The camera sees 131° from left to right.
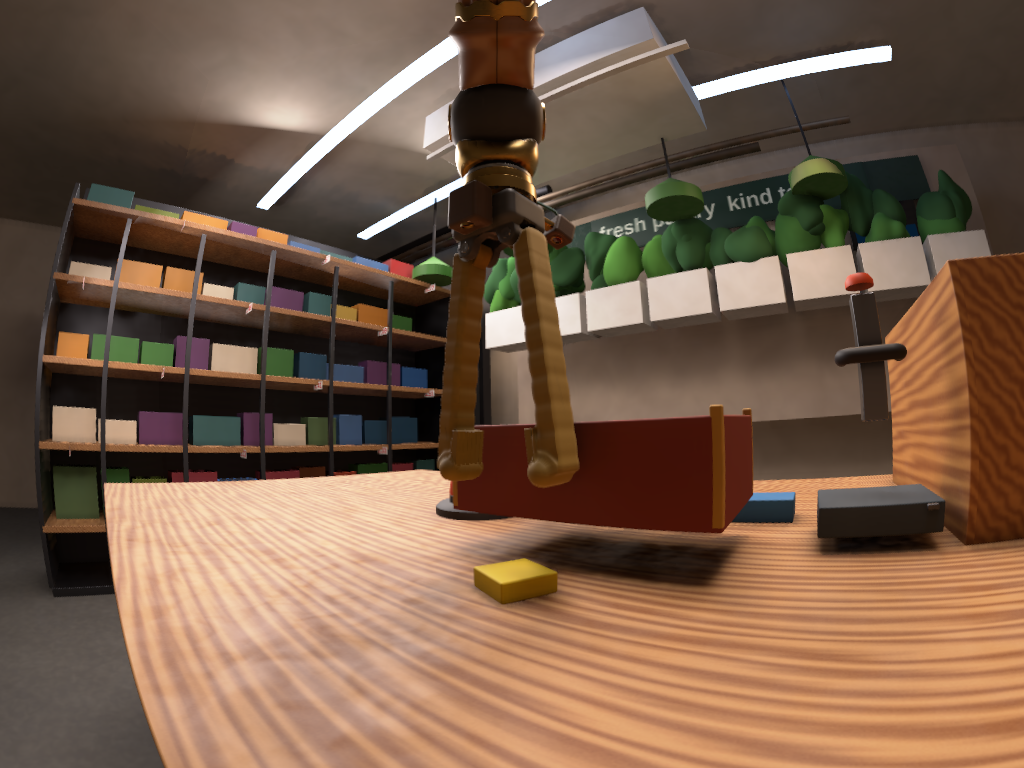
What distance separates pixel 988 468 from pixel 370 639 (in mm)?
512

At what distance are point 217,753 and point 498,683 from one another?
13.8 cm

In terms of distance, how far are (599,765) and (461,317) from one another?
33.1 centimetres

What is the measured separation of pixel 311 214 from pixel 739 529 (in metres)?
4.685

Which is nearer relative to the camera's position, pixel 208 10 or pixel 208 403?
pixel 208 10

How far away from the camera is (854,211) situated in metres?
1.960

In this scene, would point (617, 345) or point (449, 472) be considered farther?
point (617, 345)

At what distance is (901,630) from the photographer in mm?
160

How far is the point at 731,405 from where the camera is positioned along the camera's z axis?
275.6 centimetres

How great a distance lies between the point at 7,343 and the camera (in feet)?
8.332

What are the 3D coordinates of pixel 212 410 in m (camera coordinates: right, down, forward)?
(-2.056, 0.182, 2.609)

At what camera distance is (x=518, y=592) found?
1.007ft

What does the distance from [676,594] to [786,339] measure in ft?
9.287

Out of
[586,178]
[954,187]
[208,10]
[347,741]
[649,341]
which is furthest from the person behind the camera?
[586,178]

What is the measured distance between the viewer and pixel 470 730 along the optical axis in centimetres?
15.0

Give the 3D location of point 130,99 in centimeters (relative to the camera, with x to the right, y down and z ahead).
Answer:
(-261.7, -195.2, 183.2)

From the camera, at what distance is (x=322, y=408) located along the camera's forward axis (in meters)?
3.330

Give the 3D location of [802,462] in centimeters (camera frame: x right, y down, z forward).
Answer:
(213.6, 57.7, 279.4)

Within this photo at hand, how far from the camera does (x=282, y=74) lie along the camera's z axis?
2.101 meters

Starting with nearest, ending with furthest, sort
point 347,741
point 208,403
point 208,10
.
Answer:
1. point 347,741
2. point 208,10
3. point 208,403

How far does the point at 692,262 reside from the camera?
253.1 centimetres

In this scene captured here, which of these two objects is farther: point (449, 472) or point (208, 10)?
point (208, 10)

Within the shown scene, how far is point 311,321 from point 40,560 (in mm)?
2643
